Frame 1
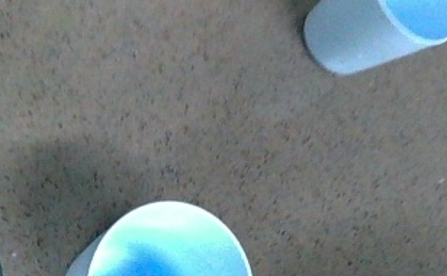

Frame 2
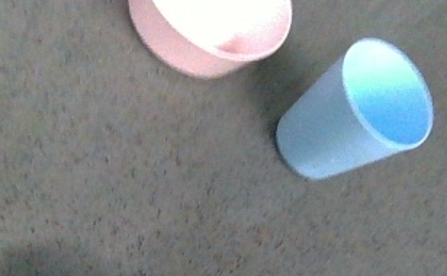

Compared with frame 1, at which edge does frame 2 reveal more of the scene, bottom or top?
top
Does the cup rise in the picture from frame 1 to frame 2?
no
